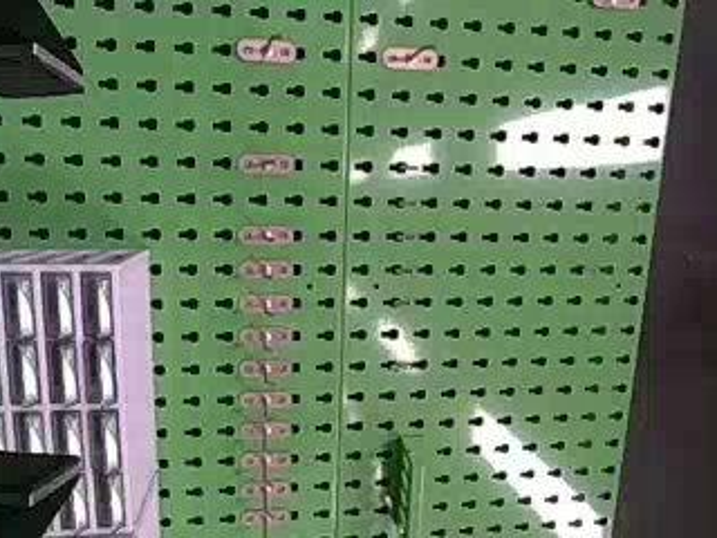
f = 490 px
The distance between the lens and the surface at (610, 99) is 29.6 inches.
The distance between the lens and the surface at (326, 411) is 29.2 inches.
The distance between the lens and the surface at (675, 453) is 38.5 inches.
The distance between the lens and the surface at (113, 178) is 24.7 inches.
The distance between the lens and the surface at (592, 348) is 32.2 inches.
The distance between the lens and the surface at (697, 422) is 38.3 inches.
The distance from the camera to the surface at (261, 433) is 28.6 inches.
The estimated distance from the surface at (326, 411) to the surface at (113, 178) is 18.0 inches.
